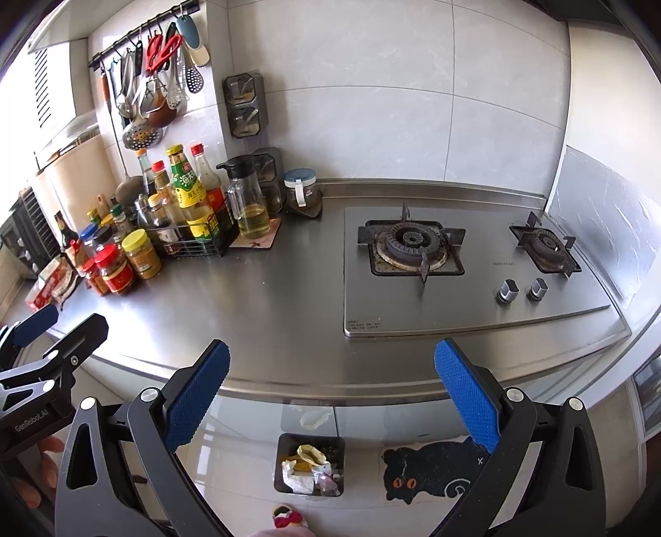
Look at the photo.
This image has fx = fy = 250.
depth reading for the surface at (181, 259) (centimetres): 56.5
the surface at (415, 100) camera distance (centimetres): 54.4
camera depth of the surface at (379, 418) (centimetres): 48.0
the surface at (317, 179) camera range (centimetres): 72.6
distance camera to the surface at (363, 293) (centimetres): 44.0
the surface at (165, 255) distance from lens (centimetres): 56.1
the surface at (341, 221) depth (centimetres): 63.6
